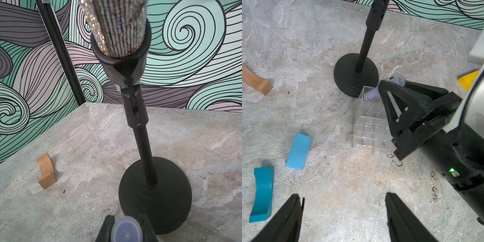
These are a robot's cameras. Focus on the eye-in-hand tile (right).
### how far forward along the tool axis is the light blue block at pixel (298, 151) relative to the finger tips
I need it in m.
0.131

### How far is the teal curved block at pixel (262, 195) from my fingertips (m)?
0.204

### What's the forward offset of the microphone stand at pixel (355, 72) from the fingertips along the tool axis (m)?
0.273

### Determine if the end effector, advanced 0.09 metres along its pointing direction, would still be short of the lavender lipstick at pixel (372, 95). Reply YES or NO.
YES.

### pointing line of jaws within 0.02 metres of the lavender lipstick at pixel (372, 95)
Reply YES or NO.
NO.

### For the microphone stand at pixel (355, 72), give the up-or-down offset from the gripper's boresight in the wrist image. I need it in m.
up 0.042

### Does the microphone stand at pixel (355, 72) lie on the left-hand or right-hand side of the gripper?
right

